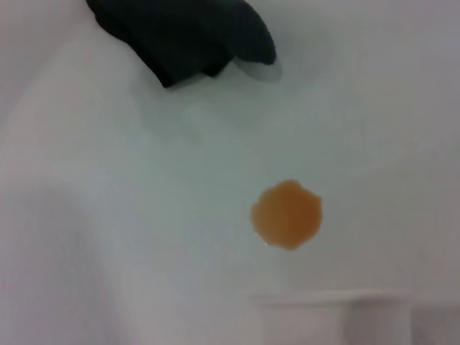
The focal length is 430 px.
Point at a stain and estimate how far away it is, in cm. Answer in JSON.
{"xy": [286, 215], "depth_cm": 24.9}
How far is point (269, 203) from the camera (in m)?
0.252
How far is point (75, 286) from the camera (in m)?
0.236
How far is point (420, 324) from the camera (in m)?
0.227
